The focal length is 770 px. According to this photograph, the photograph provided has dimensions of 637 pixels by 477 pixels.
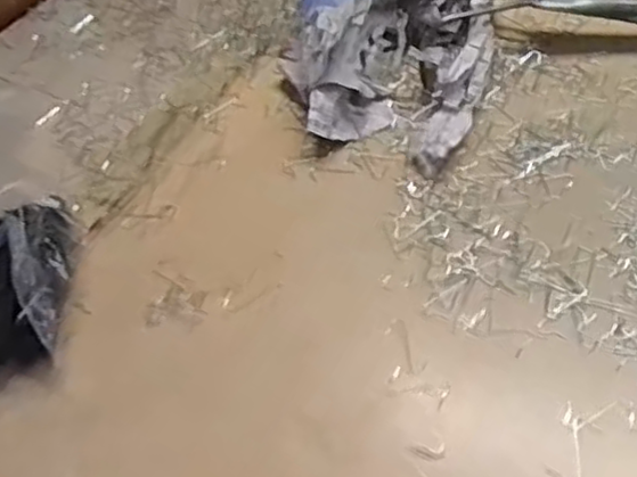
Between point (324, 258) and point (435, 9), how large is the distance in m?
0.218

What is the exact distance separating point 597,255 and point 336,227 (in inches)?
6.57

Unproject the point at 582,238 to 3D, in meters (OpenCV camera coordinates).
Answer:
(0.162, 0.001, 0.456)

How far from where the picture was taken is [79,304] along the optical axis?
504mm

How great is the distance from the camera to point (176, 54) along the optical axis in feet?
2.173

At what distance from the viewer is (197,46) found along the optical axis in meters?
0.660

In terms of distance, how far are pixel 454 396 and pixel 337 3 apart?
29.3 centimetres

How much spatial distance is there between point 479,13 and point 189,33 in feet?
0.858

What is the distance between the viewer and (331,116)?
534 millimetres

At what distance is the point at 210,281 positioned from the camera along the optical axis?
0.500m

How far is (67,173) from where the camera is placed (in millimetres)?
595

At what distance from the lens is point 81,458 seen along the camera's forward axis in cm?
44.4

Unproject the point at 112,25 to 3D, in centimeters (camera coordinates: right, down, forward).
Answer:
(-17.9, -19.0, 69.6)

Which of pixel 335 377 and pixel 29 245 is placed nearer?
pixel 335 377

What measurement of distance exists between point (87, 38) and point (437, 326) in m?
0.421

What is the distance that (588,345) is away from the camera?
41.6cm

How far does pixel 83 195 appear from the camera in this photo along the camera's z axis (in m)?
0.576

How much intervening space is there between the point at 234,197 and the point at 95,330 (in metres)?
0.117

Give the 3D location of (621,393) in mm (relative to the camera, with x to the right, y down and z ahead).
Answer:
(158, 81, 396)
